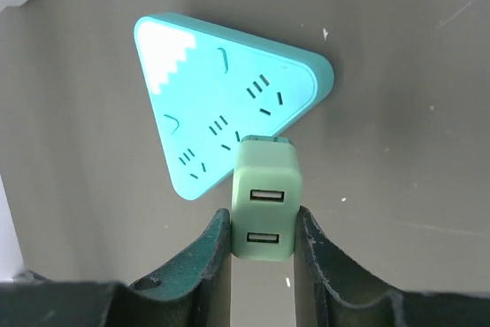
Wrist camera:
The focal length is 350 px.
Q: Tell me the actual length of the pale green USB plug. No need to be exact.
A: around 2 in
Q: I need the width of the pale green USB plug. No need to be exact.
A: around 1 in
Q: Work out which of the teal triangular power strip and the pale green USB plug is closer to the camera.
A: the pale green USB plug
